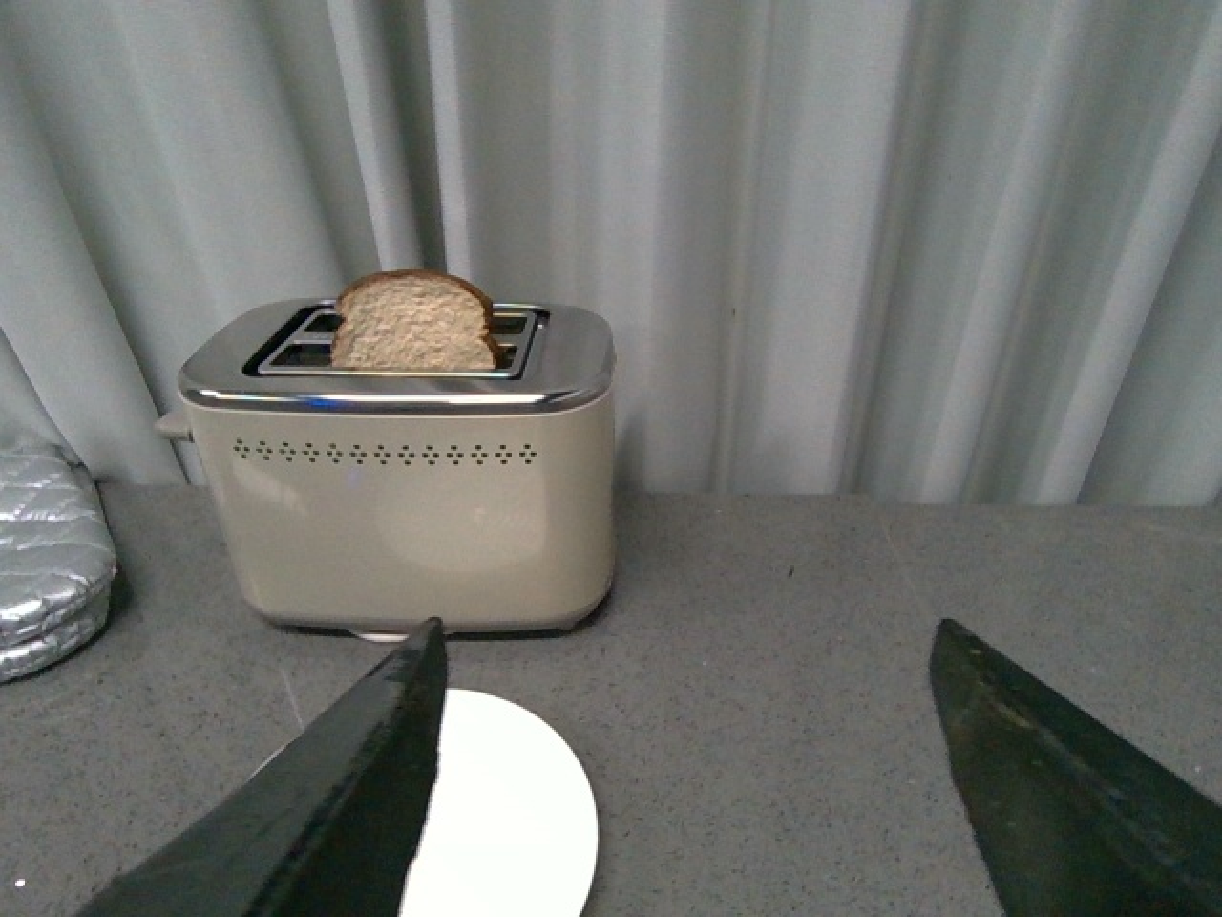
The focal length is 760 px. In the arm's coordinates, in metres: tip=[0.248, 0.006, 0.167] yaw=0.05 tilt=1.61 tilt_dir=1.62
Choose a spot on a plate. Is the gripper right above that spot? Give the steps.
Plate: at (510, 830)
Going straight down, the gripper lands: below the image
Gap right in the image ≈ -0.063 m
Gap up in the image ≈ 0.176 m
Image right, in the arm's axes = (cos(yaw), sin(yaw)) = (cos(0.05), sin(0.05)) = (0.999, 0.050)
Image up, in the arm's axes = (-sin(yaw), cos(yaw)) = (-0.050, 0.999)
Move = gap right × image right + gap up × image up = -0.063 × (0.999, 0.050) + 0.176 × (-0.050, 0.999) = (-0.072, 0.173) m
Goal = tip + move = (0.248, 0.006) + (-0.072, 0.173) = (0.176, 0.179) m
Length of the move = √((-0.072)² + 0.173²) = 0.187 m
Lined up (within 0.02 m)? 0.187 ≥ 0.02, so no
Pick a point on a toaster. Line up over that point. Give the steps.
Toaster: at (388, 501)
Going straight down, the gripper lands: below the image
Gap right in the image ≈ -0.139 m
Gap up in the image ≈ 0.301 m
Image right, in the arm's axes = (cos(yaw), sin(yaw)) = (cos(0.05), sin(0.05)) = (0.999, 0.050)
Image up, in the arm's axes = (-sin(yaw), cos(yaw)) = (-0.050, 0.999)
Move = gap right × image right + gap up × image up = -0.139 × (0.999, 0.050) + 0.301 × (-0.050, 0.999) = (-0.154, 0.294) m
Goal = tip + move = (0.248, 0.006) + (-0.154, 0.294) = (0.094, 0.300) m
Length of the move = √((-0.154)² + 0.294²) = 0.332 m
Lined up to begin with (within 0.02 m)? 0.332 ≥ 0.02, so no
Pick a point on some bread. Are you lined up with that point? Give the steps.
Bread: at (409, 319)
Going straight down, the gripper lands: below the image
Gap right in the image ≈ -0.126 m
Gap up in the image ≈ 0.355 m
Image right, in the arm's axes = (cos(yaw), sin(yaw)) = (cos(0.05), sin(0.05)) = (0.999, 0.050)
Image up, in the arm's axes = (-sin(yaw), cos(yaw)) = (-0.050, 0.999)
Move = gap right × image right + gap up × image up = -0.126 × (0.999, 0.050) + 0.355 × (-0.050, 0.999) = (-0.144, 0.348) m
Goal = tip + move = (0.248, 0.006) + (-0.144, 0.348) = (0.104, 0.354) m
Length of the move = √((-0.144)² + 0.348²) = 0.377 m
Lined up (within 0.02 m)? 0.377 ≥ 0.02, so no
